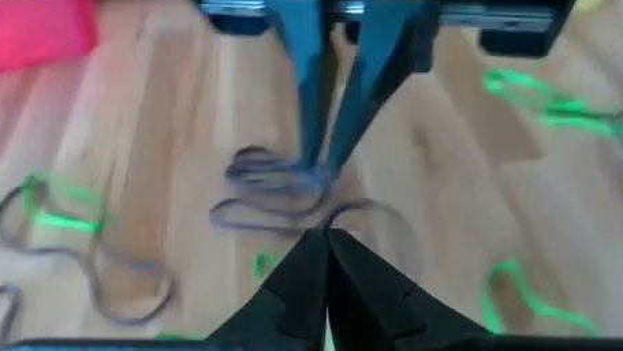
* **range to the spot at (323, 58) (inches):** 8.1
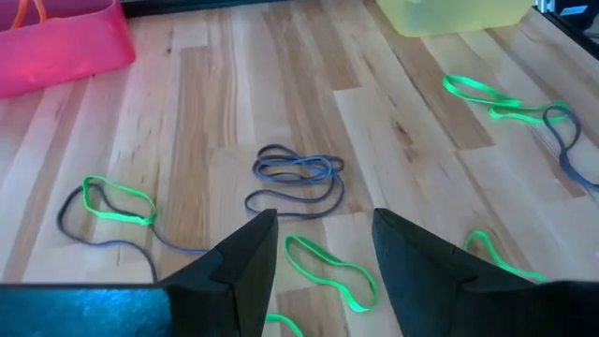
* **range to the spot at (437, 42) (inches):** 14.7
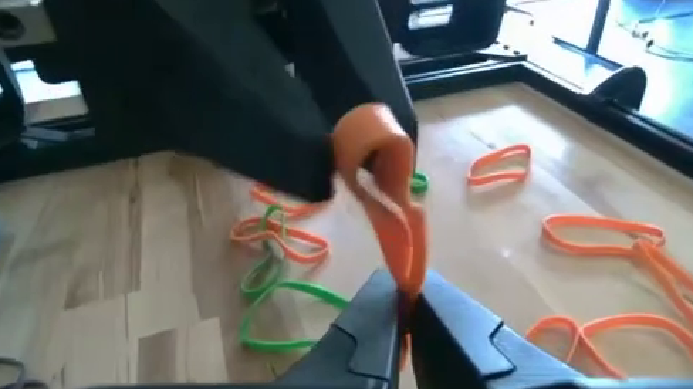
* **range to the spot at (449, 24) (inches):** 6.4
